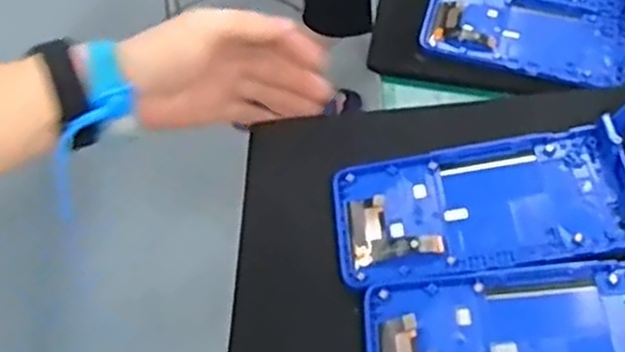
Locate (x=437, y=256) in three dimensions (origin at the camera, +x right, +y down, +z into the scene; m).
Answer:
(0.070, 0.045, 0.427)

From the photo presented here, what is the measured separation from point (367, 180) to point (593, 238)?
0.13 m

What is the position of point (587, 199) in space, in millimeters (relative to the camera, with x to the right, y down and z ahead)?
(156, 13, 429)

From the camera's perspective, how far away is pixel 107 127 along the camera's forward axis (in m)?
0.49

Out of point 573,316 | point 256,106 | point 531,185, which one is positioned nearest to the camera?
point 573,316

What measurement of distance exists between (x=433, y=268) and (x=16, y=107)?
0.880ft

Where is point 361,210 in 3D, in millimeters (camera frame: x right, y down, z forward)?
(29, 20, 454)

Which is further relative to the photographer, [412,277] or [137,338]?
[137,338]

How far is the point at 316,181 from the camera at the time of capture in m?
0.47

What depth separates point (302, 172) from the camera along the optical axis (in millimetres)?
473

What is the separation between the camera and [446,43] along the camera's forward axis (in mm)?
603

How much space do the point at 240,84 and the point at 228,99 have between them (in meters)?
0.01

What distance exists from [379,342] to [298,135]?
15.1 centimetres

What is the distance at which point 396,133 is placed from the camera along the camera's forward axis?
48.2cm

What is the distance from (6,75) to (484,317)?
1.035 ft

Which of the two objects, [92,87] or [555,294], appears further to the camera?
[92,87]

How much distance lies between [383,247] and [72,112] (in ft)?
0.68

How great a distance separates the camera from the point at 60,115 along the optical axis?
475 mm

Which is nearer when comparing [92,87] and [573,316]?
[573,316]

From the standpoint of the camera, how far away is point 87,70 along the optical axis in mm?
476

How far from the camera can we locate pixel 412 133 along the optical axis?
19.12 inches

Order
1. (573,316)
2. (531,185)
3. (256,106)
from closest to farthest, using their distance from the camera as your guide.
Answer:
(573,316) < (531,185) < (256,106)

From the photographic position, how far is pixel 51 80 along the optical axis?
1.576 feet
